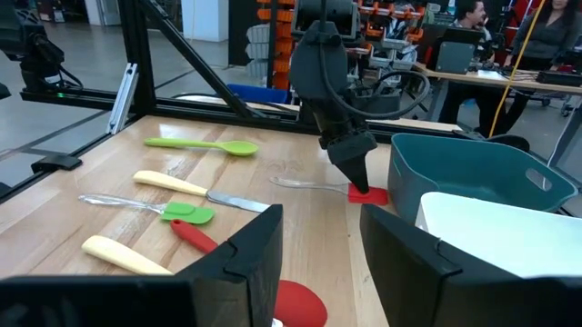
Query: Is the surface at (239, 109) further back in the scene than the surface at (284, 222)?
Result: Yes
Query: What's the straight distance from the surface at (205, 285) over to the surface at (54, 178)? No need to be exact.
Result: 498 mm
Query: distance camera the surface at (386, 43)
No need to be exact.
Result: The surface at (386, 43) sits about 1865 mm away.
Query: How distant is the surface at (239, 109) from the surface at (386, 43)? No need to be exact.
Result: Looks like 1581 mm.
Query: Depth comparison between the surface at (567, 292) and the surface at (54, 178): which is farther?
Result: The more distant is the surface at (54, 178).
Query: Estimate depth: the surface at (204, 31). No need to be exact.
Result: That's 4580 mm.
Query: From this vantage point, how far off is the surface at (205, 285)? No need to be exact.
Result: About 38 mm from the camera.
Query: How far from the surface at (204, 31) is the surface at (567, 292)? No need to be exact.
Result: 5198 mm
